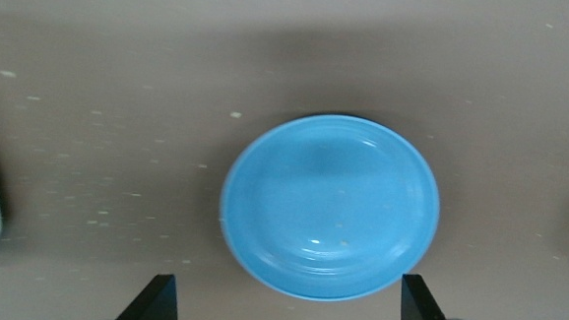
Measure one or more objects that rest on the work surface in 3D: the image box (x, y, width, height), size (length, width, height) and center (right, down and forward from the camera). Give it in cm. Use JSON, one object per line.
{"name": "blue plate", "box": [221, 115, 218, 186], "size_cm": [19.6, 19.2, 2.2], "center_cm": [4.5, 4.9, 36.9]}

